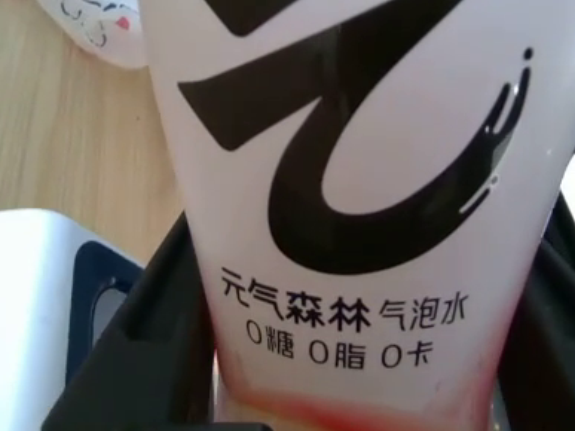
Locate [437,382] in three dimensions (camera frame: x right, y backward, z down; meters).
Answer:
(0.025, -0.080, 0.028)

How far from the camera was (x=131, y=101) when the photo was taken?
1.217 ft

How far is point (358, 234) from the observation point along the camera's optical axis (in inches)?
2.52

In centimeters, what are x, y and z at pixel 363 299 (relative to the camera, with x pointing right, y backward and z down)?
(1.1, -6.9, 1.2)

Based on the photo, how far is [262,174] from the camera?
0.06 metres

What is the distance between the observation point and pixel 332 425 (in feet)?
0.28

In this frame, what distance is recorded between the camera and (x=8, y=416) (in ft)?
0.34

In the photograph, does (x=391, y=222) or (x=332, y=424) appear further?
(x=332, y=424)

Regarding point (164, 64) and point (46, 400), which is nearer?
point (164, 64)

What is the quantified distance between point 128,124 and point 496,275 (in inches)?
12.82

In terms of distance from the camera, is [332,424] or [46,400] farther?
[46,400]

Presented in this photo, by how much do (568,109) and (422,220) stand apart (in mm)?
23

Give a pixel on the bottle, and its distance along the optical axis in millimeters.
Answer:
(358, 170), 60 millimeters

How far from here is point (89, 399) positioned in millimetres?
71

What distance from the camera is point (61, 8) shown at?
9.90 inches

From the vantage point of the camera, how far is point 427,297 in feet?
0.23

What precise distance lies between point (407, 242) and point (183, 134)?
33 mm

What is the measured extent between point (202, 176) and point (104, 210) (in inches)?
9.31
